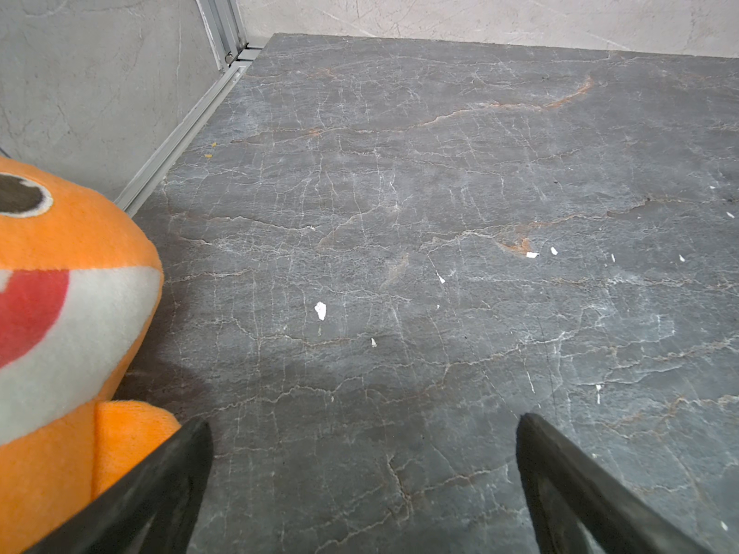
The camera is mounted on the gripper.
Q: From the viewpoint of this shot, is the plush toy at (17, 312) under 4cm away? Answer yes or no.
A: No
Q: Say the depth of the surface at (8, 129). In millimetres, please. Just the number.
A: 203
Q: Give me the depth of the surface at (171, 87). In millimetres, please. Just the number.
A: 329
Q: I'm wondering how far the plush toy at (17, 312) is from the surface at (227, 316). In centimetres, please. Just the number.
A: 8.3
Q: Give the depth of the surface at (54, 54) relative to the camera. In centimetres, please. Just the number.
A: 22.2
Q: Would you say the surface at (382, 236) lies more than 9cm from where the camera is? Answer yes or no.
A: Yes
